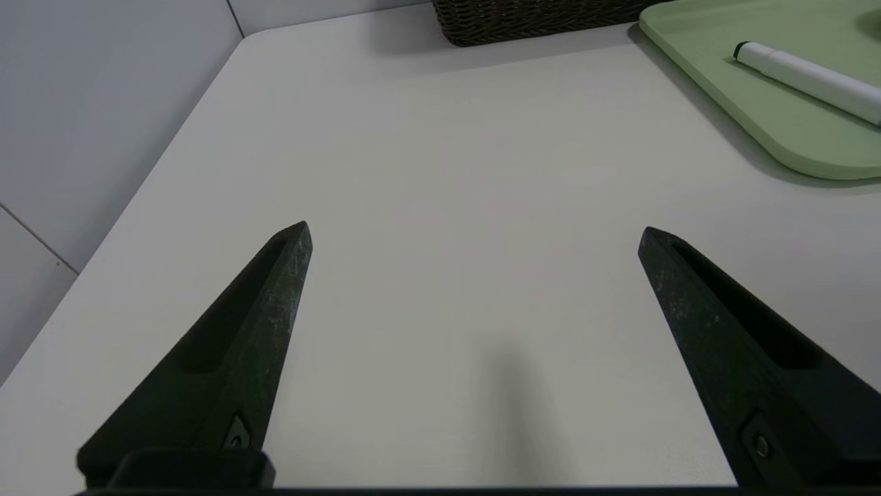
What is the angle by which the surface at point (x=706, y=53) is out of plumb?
roughly 90°
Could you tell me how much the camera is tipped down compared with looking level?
roughly 45°
